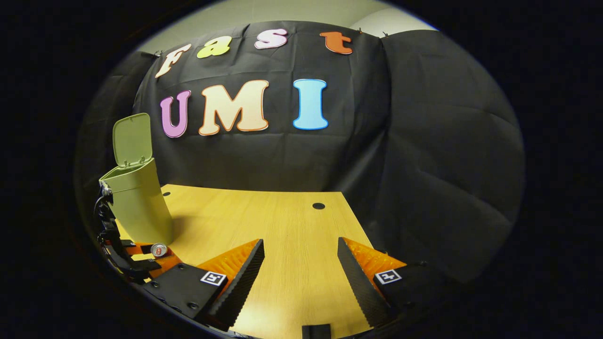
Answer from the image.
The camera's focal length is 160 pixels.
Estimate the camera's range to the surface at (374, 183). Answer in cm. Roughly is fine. 88cm.
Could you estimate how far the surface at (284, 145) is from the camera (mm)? 766mm.
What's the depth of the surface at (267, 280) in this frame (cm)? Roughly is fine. 30cm.
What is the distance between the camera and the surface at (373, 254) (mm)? 105mm.
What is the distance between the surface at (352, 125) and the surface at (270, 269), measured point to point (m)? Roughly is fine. 0.80m.
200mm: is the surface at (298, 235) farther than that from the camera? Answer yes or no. Yes.
